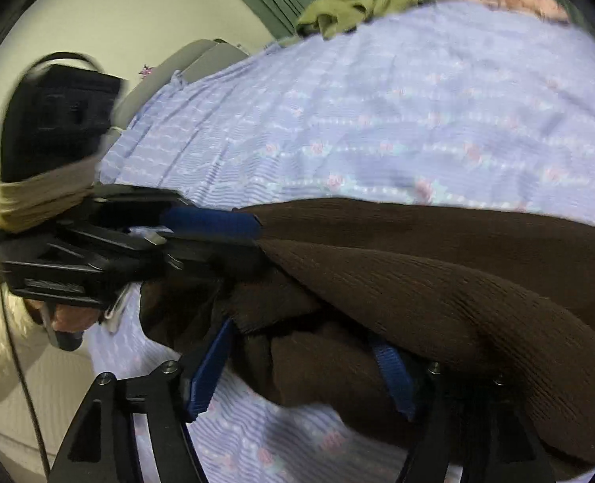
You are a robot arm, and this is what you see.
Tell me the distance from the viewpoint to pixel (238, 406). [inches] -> 6.7 in or so.
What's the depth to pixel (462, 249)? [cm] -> Its depth is about 11.3 cm.
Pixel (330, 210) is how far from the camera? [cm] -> The camera is 17.5 cm from pixel (330, 210).
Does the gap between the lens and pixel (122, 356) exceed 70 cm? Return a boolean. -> false
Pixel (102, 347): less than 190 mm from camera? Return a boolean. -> false
